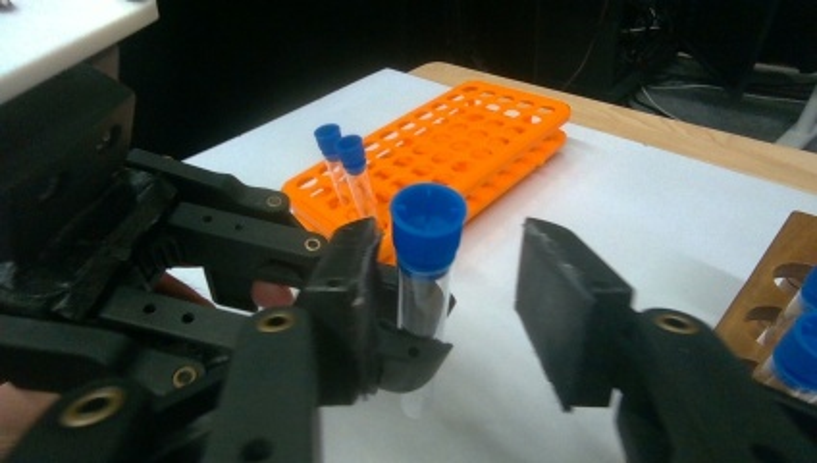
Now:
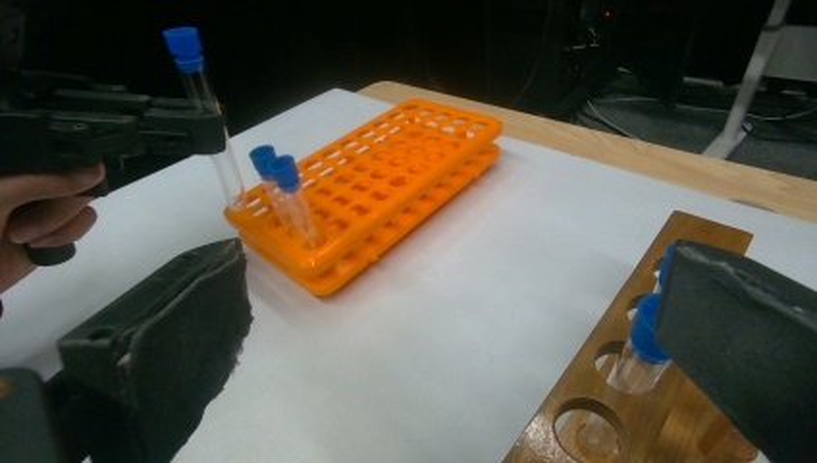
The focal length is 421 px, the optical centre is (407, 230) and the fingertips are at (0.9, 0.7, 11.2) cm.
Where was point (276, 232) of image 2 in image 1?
[333, 214]
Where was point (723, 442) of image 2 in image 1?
out of view
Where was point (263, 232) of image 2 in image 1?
[319, 213]
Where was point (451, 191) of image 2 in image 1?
[514, 179]
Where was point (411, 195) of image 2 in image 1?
[474, 182]
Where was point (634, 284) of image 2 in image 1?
[752, 293]
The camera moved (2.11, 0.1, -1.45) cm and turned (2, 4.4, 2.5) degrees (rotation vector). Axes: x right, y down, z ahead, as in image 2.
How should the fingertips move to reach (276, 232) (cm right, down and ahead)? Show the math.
Match in image 1: (333, 214)
Lens distortion: small
With the camera's turn undone = (333, 214) rotated by (-2, -4.4, -2.5) degrees = (299, 233)
Parallax in x = 299 - 276 = 23 px
Pixels from centre = 299 - 407 = -108 px
Depth = (focal length × move right - pixels from centre × move ahead) / parallax = (421 × 2.11 - (-108) × (-1.45)) / 23 = (888.31 - 156.6) / 23 = 731.71 / 23 = 31.8 cm
Right of the camera = (x - centre x) × depth / focal length = (276 - 407) × 31.8 / 421 = -9.9 cm
Down from the camera = (y - centre y) × depth / focal length = (232 - 230) × 31.8 / 421 = 0.2 cm
From the fingertips = (right, down, depth) - fingertips = (-9.9, 0.2, 31.8) - (0.9, 0.7, 11.2) = (-10.8, -0.5, 20.6) cm
If I closed now, would that point be between the fingertips? no
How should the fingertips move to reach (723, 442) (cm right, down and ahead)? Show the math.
Match in image 1: out of view, so can't triangulate
Depth by eye ≈ 13.4 cm
Right of the camera ≈ 10.2 cm
Down from the camera ≈ 6.8 cm
From the fingertips = (right, down, depth) - fingertips = (10.2, 6.8, 13.4) - (0.9, 0.7, 11.2) = (9.3, 6.1, 2.2) cm
If I closed now, would that point be between the fingertips? no
